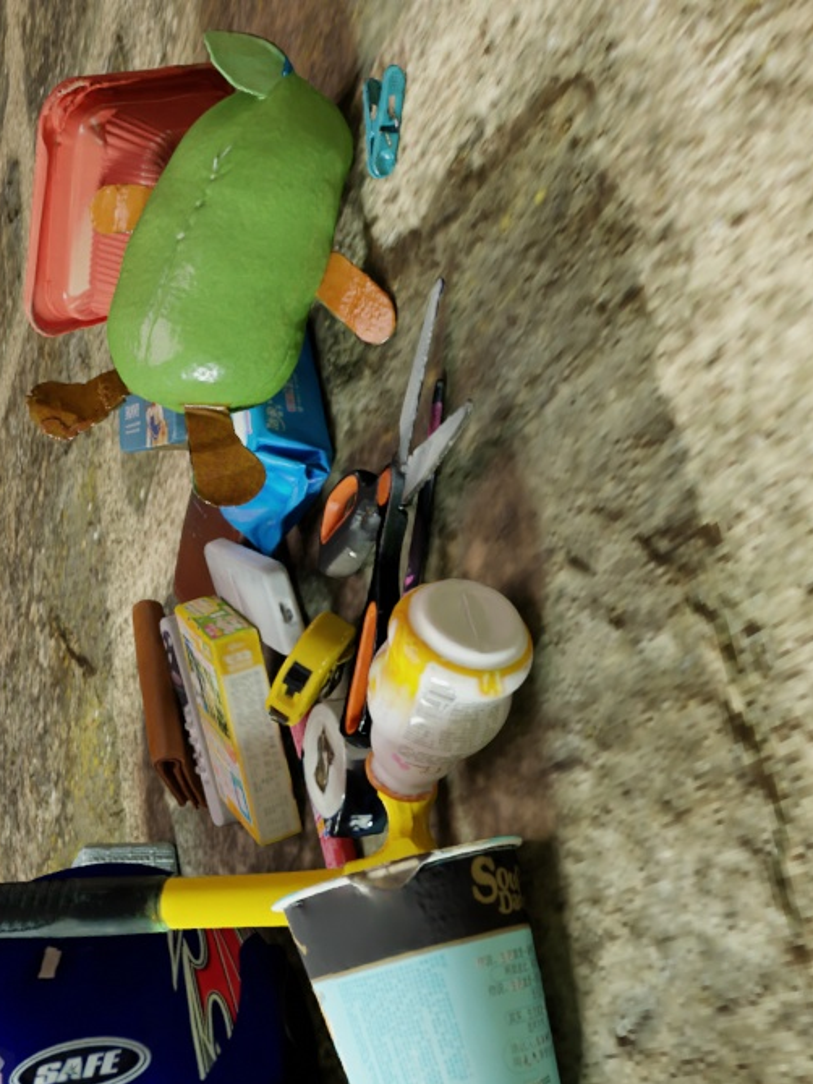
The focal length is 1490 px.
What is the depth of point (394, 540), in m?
0.722
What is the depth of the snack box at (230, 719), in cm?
93.3
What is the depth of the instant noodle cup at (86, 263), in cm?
95.2
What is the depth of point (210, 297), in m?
0.779
